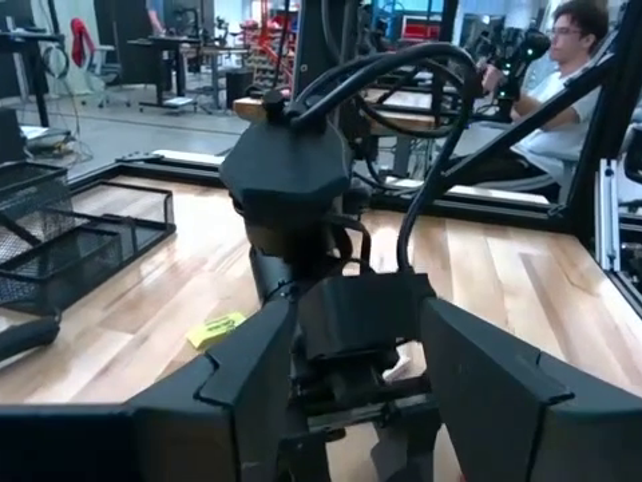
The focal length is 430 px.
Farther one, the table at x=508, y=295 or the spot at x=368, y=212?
the spot at x=368, y=212
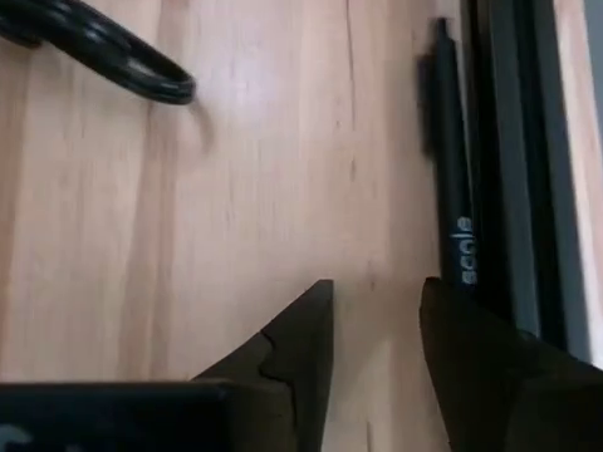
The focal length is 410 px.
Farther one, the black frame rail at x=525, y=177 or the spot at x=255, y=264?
the spot at x=255, y=264
